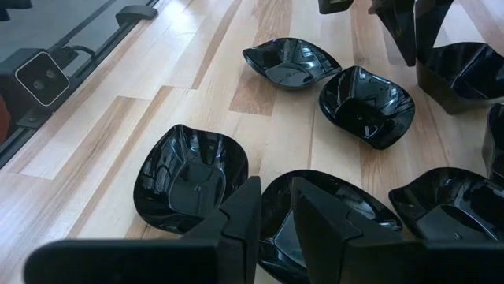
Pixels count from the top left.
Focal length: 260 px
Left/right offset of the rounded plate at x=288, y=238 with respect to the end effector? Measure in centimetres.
Best guess: 1.4 centimetres right.
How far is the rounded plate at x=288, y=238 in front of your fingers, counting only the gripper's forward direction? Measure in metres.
Approximately 0.045 metres.
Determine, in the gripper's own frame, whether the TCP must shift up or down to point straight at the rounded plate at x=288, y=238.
It's down.
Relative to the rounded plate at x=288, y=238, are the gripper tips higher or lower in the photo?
The gripper tips are higher in the photo.
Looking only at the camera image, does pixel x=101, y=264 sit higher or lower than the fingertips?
Pixel x=101, y=264 is lower in the camera image.
